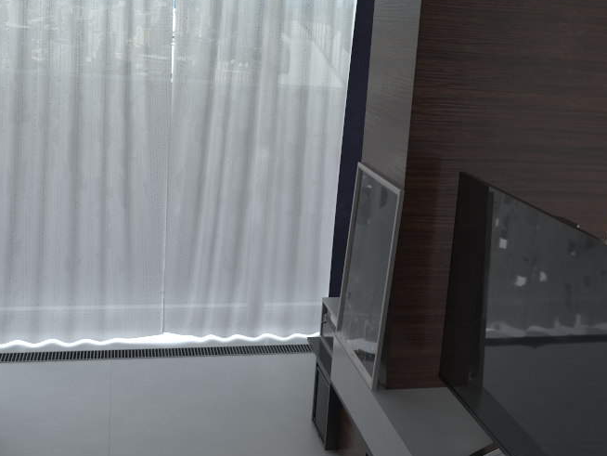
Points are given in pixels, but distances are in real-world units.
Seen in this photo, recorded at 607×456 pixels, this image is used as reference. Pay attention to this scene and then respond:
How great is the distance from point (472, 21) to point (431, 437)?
4.30ft

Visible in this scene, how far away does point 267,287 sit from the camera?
449 cm

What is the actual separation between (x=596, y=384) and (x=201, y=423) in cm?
211

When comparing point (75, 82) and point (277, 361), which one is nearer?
point (75, 82)

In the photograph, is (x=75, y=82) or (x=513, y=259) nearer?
(x=513, y=259)

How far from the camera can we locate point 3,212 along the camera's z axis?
161 inches

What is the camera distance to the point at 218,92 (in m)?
4.18

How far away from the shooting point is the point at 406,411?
271 centimetres

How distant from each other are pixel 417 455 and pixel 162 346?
218 cm

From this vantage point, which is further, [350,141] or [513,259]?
[350,141]

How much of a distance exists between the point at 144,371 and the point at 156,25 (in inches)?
66.3

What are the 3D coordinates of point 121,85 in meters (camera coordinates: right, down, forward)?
(-0.90, -0.70, 4.03)

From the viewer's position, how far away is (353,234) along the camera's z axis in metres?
3.18

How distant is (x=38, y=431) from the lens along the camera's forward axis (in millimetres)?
3461

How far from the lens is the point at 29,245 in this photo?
4.16 meters

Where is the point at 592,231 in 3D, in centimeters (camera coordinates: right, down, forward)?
(102, 1, 287)

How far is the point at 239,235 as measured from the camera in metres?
4.33

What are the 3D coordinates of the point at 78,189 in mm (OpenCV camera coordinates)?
(-1108, -191, 4086)

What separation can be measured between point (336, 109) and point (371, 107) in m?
1.31

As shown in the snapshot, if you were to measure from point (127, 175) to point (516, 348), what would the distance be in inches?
96.1

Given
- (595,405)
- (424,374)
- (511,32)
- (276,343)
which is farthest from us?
(276,343)

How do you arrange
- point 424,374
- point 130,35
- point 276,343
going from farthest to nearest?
point 276,343 → point 130,35 → point 424,374

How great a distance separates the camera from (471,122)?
2.67 meters
